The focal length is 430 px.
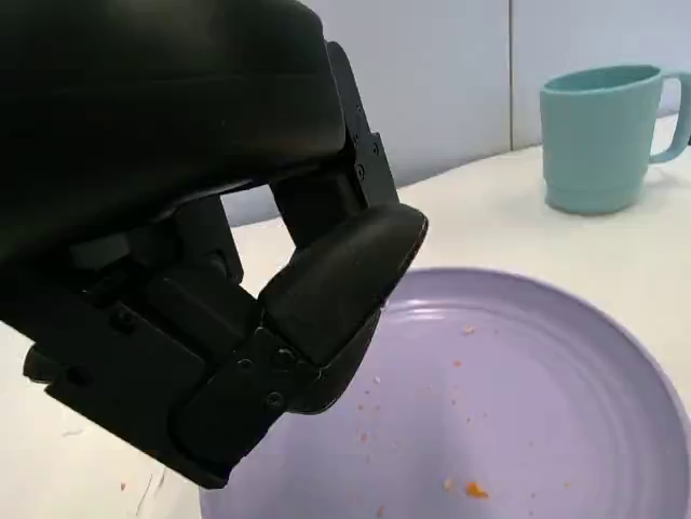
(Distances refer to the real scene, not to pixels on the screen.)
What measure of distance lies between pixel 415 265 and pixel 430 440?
0.517 ft

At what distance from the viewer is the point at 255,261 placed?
1.283 feet

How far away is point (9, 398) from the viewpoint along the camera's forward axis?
0.961 feet

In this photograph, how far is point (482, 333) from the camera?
0.782 feet

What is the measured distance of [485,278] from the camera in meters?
0.253

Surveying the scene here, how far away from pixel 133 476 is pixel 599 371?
237mm

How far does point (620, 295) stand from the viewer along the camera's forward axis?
0.252 meters

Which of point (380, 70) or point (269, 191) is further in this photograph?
point (269, 191)

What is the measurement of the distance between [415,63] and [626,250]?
253 millimetres

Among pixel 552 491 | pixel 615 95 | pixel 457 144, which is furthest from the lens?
pixel 457 144

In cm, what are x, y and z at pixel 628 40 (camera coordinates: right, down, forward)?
(27.4, -21.9, 41.5)

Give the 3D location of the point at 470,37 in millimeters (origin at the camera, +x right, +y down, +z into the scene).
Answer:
(112, -212, 399)

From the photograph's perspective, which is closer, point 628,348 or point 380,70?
point 628,348

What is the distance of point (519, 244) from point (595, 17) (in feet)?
0.838

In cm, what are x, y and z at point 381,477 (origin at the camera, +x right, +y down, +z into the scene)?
(1.3, 9.5, 18.6)

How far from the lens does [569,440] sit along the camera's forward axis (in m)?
0.179

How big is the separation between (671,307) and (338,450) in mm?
198

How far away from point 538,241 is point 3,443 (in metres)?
0.381

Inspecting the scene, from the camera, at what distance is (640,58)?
425 millimetres

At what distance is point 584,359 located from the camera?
0.203 metres

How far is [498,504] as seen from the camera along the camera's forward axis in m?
0.165

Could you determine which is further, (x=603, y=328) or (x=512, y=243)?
(x=512, y=243)

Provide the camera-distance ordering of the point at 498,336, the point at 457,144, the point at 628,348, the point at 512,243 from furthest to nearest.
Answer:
the point at 457,144 → the point at 512,243 → the point at 498,336 → the point at 628,348
